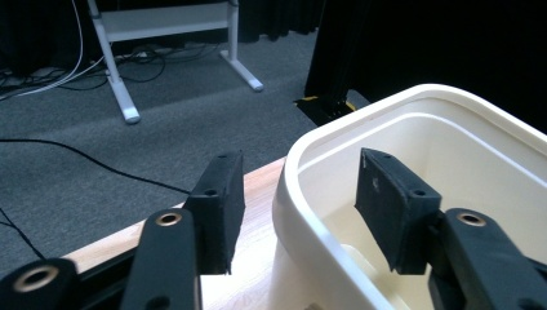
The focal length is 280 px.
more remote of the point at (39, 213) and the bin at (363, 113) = the point at (39, 213)
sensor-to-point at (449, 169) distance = 22.6 centimeters
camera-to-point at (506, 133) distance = 19.3 centimeters
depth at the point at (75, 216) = 104.5 centimeters
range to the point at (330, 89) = 158.2 centimeters
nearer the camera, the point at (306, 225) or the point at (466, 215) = the point at (466, 215)
